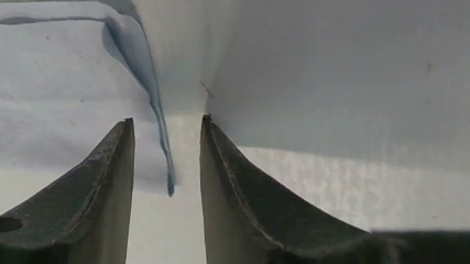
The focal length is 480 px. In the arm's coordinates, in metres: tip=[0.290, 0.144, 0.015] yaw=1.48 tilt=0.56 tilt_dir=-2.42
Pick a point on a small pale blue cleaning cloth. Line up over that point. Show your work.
Small pale blue cleaning cloth: at (17, 76)
Where the gripper would land: (175, 119)
Offset right in the picture ≈ -0.063 m
Offset up in the picture ≈ 0.002 m
Picture right, in the arm's axes = (cos(yaw), sin(yaw)) = (cos(1.48), sin(1.48)) = (0.091, 0.996)
Picture up, in the arm's axes = (-sin(yaw), cos(yaw)) = (-0.996, 0.091)
Move = offset right × picture right + offset up × picture up = -0.063 × (0.091, 0.996) + 0.002 × (-0.996, 0.091) = (-0.008, -0.063) m
Target = tip + move = (0.290, 0.144) + (-0.008, -0.063) = (0.282, 0.081) m
Length of the move = √((-0.008)² + (-0.063)²) = 0.064 m
Lined up before the move (within 0.02 m)? 0.064 ≥ 0.02, so no
